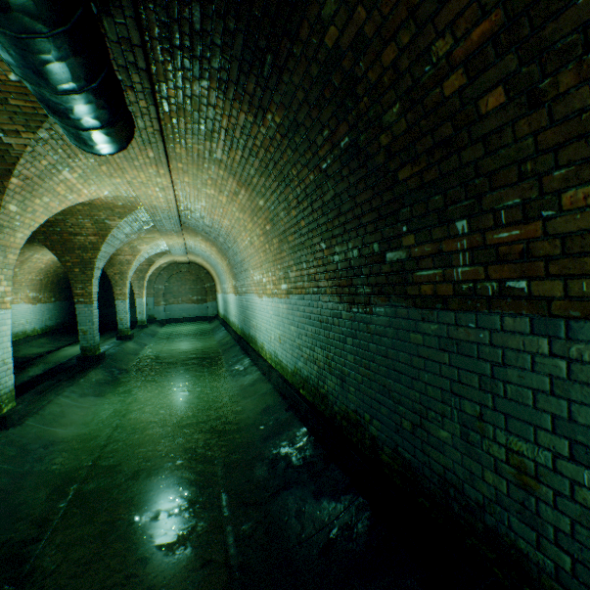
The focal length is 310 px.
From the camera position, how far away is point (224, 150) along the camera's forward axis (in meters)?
4.60

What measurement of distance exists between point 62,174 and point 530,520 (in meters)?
6.96

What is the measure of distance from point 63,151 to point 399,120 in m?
4.97

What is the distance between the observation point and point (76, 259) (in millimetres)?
9348

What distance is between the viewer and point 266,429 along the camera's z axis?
496 cm

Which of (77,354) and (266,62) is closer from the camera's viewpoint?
(266,62)

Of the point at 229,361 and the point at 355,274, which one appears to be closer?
the point at 355,274

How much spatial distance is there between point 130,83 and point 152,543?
4.76m

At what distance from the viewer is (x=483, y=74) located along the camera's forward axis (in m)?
1.51

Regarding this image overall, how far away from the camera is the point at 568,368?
1373mm

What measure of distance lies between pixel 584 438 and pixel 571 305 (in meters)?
0.58

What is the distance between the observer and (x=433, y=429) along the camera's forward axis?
2227 millimetres

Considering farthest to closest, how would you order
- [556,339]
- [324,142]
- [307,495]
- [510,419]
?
[307,495], [324,142], [510,419], [556,339]

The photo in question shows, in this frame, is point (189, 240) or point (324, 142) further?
point (189, 240)

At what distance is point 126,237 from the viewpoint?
1059 cm

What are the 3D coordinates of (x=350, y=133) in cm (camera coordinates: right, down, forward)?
(45, -130, 255)

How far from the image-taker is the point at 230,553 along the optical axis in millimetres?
2775

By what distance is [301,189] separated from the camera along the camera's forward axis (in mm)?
3789

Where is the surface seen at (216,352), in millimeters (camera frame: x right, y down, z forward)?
(-2958, 2200, 11877)

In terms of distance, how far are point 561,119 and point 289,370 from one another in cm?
518

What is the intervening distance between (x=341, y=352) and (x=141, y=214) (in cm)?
801

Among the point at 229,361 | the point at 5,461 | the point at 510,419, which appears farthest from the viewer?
the point at 229,361

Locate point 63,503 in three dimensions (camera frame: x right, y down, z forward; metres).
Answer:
(-2.68, 2.41, 3.61)
